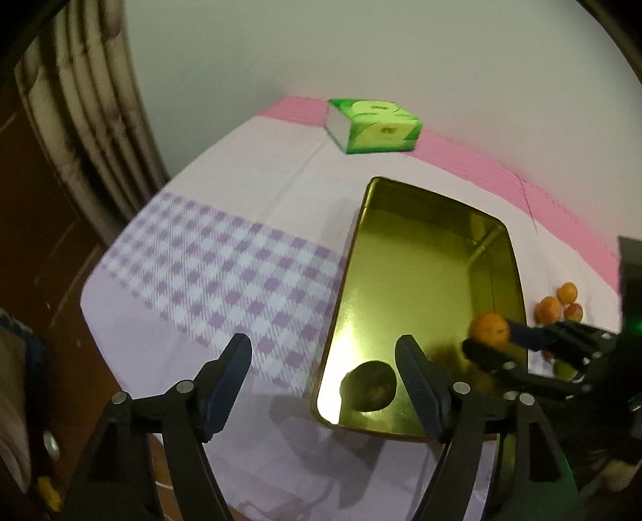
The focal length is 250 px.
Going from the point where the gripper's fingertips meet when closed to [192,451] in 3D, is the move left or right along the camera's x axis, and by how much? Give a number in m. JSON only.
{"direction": "left", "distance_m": 0.034}

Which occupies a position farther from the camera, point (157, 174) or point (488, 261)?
point (157, 174)

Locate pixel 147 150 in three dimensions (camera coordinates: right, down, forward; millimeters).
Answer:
(-710, -489, 730)

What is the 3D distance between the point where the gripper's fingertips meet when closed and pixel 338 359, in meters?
0.072

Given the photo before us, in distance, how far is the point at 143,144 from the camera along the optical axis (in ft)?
2.280

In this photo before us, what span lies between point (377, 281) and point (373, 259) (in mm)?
25

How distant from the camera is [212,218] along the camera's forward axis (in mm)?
259

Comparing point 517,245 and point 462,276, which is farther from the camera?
point 517,245

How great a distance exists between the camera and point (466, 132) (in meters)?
0.394

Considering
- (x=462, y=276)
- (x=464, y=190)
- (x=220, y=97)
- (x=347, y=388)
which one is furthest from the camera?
(x=220, y=97)

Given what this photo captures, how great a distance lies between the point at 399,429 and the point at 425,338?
3.34 inches

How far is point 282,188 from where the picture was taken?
11.40 inches

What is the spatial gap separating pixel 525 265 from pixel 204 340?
405mm

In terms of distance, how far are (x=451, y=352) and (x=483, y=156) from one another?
0.452 metres

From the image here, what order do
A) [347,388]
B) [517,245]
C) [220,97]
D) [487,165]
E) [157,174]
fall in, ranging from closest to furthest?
[347,388] → [517,245] → [487,165] → [220,97] → [157,174]

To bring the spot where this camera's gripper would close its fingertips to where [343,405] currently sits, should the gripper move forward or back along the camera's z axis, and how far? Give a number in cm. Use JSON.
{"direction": "forward", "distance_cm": 4.1}

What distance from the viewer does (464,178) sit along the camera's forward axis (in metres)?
0.351

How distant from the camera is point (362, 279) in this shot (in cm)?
23.1

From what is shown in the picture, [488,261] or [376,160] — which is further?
[376,160]

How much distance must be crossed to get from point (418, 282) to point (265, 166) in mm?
247

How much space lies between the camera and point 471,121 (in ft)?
1.213

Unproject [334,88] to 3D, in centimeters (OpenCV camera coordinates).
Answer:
(2.6, -40.2, 43.5)

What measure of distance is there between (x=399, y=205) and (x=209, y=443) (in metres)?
0.300

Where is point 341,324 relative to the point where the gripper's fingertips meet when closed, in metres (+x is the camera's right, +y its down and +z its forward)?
(0.017, 0.011, 0.076)

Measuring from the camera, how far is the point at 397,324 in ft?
0.689

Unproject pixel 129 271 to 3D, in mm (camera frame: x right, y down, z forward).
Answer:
(-215, 0, 215)

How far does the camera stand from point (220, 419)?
71 millimetres
